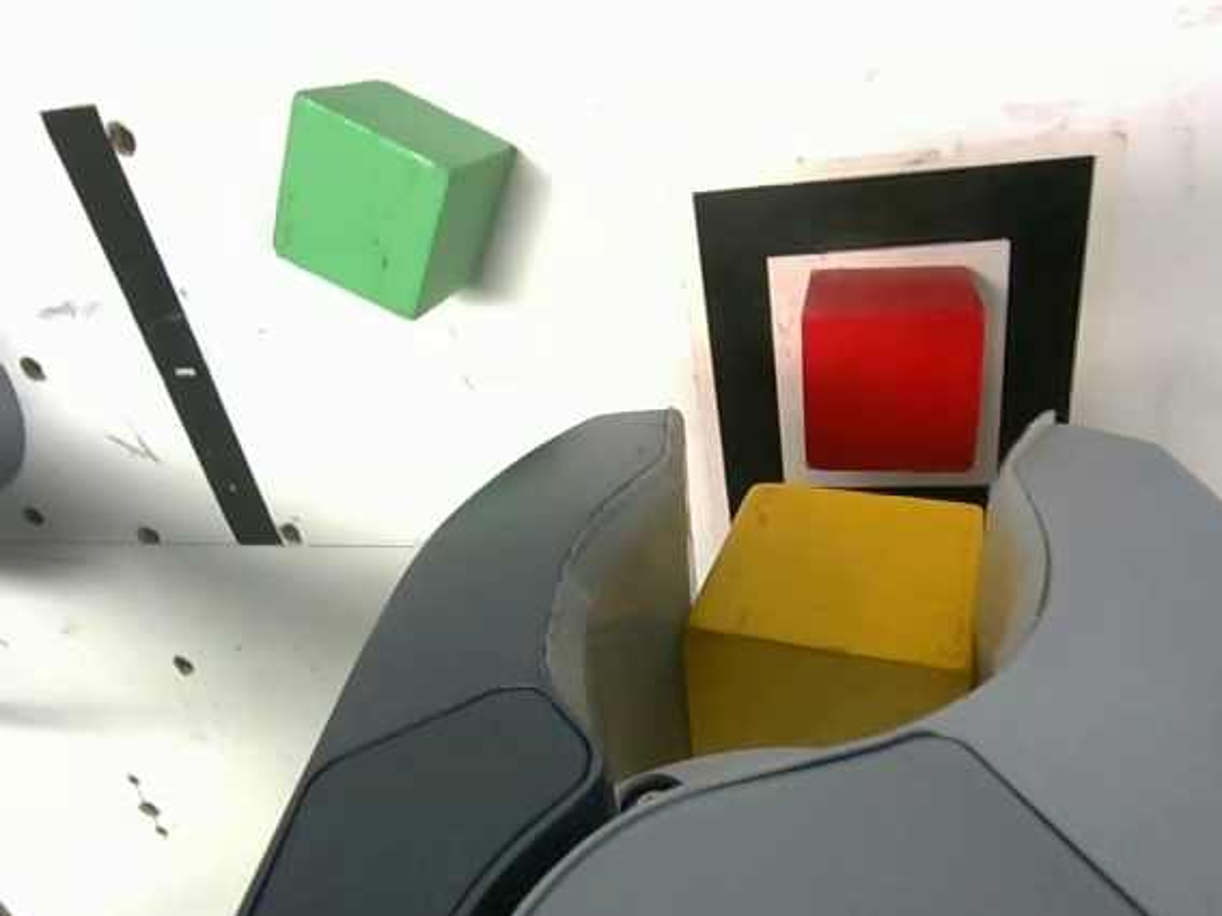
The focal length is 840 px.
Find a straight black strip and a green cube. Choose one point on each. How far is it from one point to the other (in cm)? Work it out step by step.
Straight black strip: at (156, 326), depth ≈ 27.3 cm
Green cube: at (389, 195), depth ≈ 19.5 cm
Gap across the image ≈ 10.5 cm
Depth gap = 27.3 - 19.5 = 7.8 cm
Distance = sqrt(gap across the image^2 + depth gap^2) = sqrt(10.5^2 + 7.8^2) = 13.1 cm
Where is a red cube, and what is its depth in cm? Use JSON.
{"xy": [891, 365], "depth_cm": 19.0}
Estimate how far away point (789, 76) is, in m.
0.20
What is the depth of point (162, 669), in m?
0.36
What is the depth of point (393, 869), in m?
0.06
